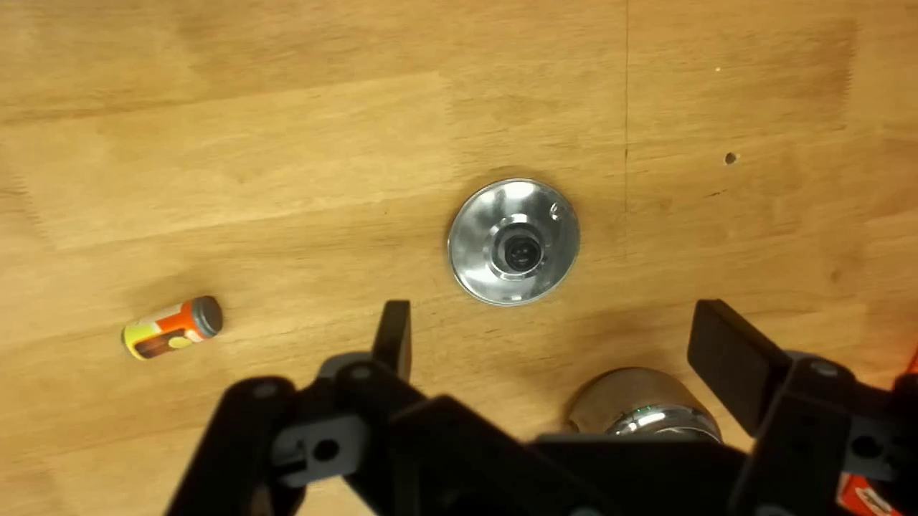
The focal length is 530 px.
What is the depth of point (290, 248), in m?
0.371
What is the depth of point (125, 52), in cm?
31.8
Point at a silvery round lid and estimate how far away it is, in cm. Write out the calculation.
Pixel: (514, 231)
Opposite edges: (465, 289), (560, 194)
Size in the image = sqrt((560 - 465)^2 + (289 - 194)^2) = 134 px
Real size ≈ 9.6 cm
Depth = focal length * real size / size in the image = 530 * 9.6 / 134 = 38.0 cm
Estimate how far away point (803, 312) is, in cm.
44.2
